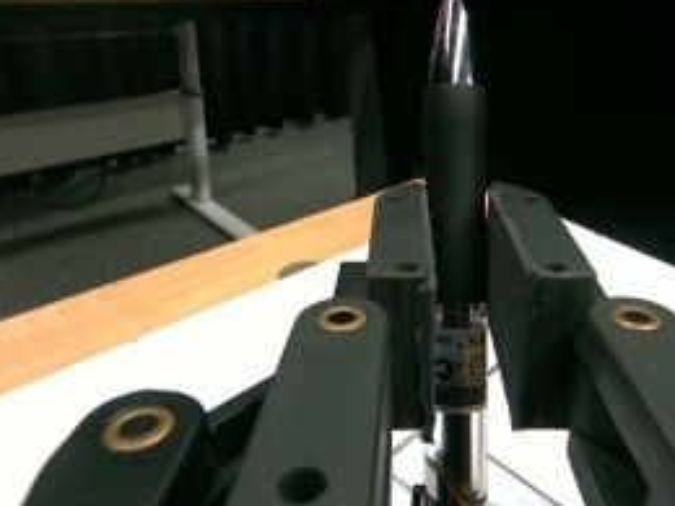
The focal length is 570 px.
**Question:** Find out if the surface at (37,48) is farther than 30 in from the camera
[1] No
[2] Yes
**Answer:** [2]

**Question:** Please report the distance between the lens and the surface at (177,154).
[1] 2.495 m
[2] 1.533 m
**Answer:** [1]

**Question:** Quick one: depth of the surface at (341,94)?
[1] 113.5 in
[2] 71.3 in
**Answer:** [1]

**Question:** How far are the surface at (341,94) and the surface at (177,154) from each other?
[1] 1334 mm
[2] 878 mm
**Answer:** [2]

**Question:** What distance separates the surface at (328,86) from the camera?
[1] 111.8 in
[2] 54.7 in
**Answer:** [1]

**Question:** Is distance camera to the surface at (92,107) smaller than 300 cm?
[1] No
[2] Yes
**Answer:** [2]

